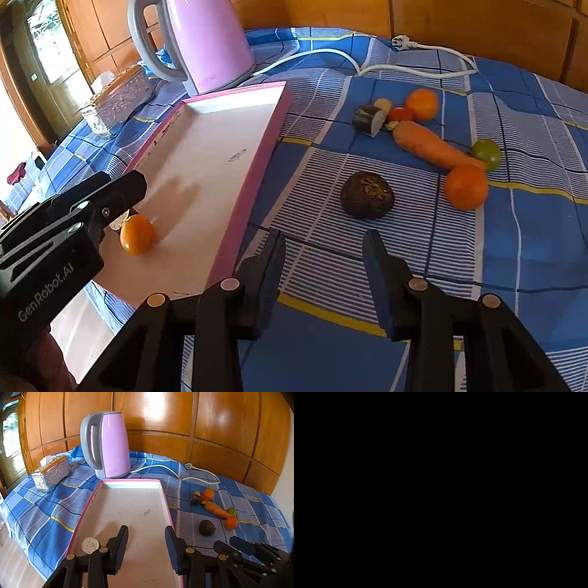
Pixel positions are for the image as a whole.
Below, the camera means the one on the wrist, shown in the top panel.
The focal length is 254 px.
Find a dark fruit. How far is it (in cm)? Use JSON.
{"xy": [367, 194], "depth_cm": 19.3}
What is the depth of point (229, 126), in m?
0.32
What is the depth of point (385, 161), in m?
0.24
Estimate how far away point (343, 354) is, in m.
0.13
